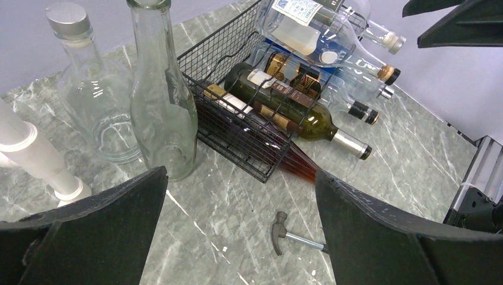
Turn this picture upside down. Is the wine bottle @ (245, 78) then on the left or right of the black cap @ (397, 71)?
Answer:
Right.
Which edge should a side-to-side scan start from, left or right, if the black cap @ (397, 71) is meant to come ahead of the wine bottle @ (245, 78)?
Answer:
Right.
